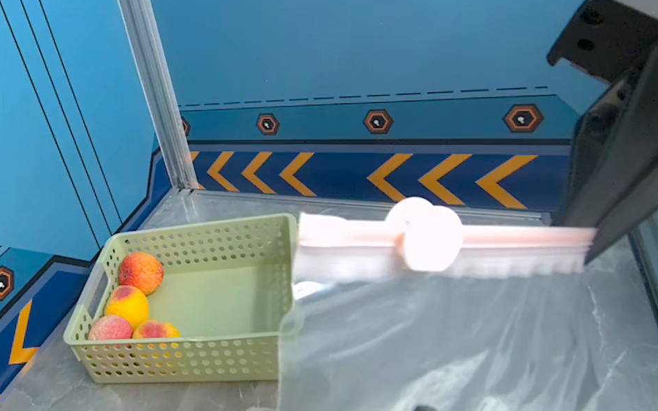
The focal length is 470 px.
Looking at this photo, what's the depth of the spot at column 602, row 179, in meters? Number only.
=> 0.205
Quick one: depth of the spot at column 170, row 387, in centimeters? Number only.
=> 56.7
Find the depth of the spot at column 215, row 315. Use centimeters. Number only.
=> 65.2
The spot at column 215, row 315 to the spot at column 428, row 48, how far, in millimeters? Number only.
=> 485
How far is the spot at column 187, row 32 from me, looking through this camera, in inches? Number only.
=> 32.3
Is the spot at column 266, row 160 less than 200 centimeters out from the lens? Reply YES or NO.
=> YES.
